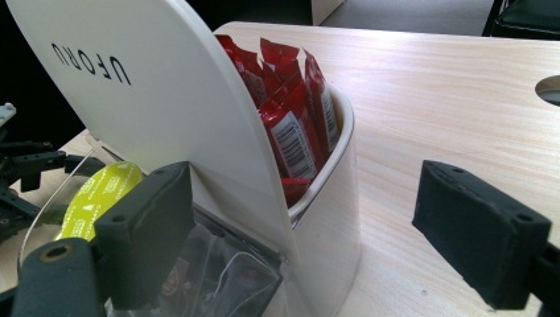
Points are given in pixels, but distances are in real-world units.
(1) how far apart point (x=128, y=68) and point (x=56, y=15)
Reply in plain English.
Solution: Roughly 4.1 cm in a straight line.
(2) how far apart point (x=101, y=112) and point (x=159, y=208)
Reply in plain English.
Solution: Roughly 7.5 cm in a straight line.
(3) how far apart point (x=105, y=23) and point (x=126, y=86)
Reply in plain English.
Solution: Roughly 1.9 cm in a straight line.
